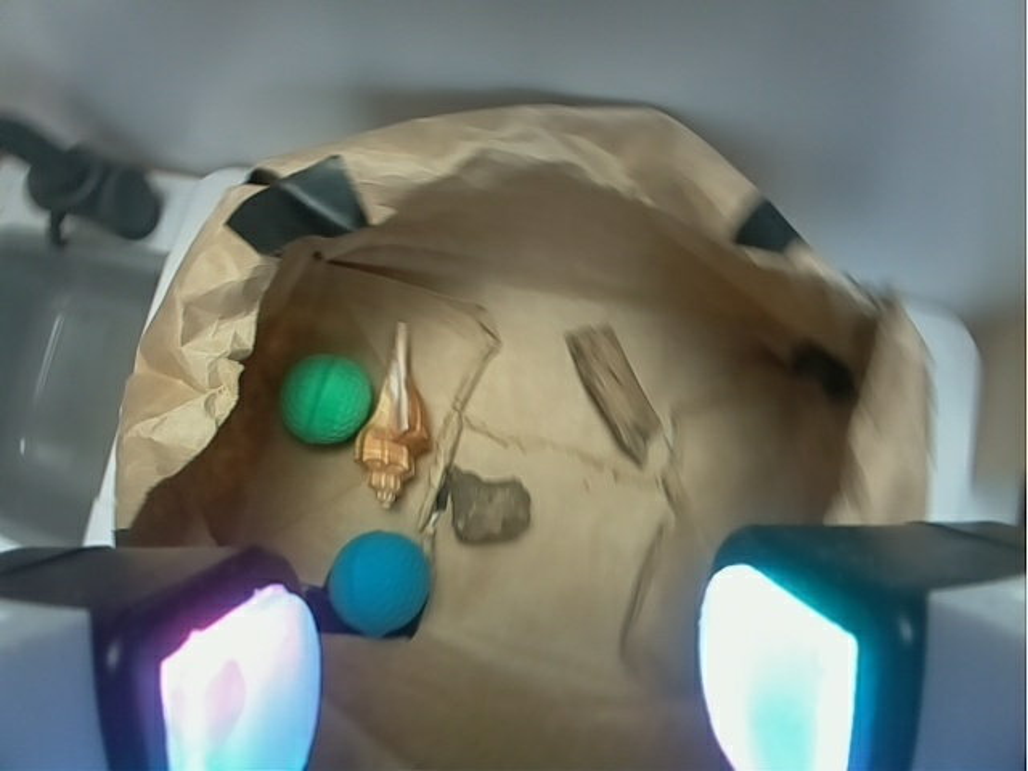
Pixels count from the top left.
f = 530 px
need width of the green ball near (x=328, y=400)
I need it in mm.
The width across the green ball near (x=328, y=400) works out to 40 mm.
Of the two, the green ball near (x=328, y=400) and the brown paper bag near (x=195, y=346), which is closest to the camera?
In the depth comparison of the green ball near (x=328, y=400) and the brown paper bag near (x=195, y=346), the closer one is the brown paper bag.
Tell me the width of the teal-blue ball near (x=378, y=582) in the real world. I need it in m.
To fit around the teal-blue ball near (x=378, y=582), the fingers should spread 0.04 m.
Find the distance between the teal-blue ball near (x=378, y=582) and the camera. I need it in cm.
The estimated depth of the teal-blue ball near (x=378, y=582) from the camera is 21 cm.
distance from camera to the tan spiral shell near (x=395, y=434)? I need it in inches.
From where the picture was taken, the tan spiral shell near (x=395, y=434) is about 9 in away.
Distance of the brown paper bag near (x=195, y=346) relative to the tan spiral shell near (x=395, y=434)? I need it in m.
The tan spiral shell near (x=395, y=434) and the brown paper bag near (x=195, y=346) sit about 0.09 m from each other.
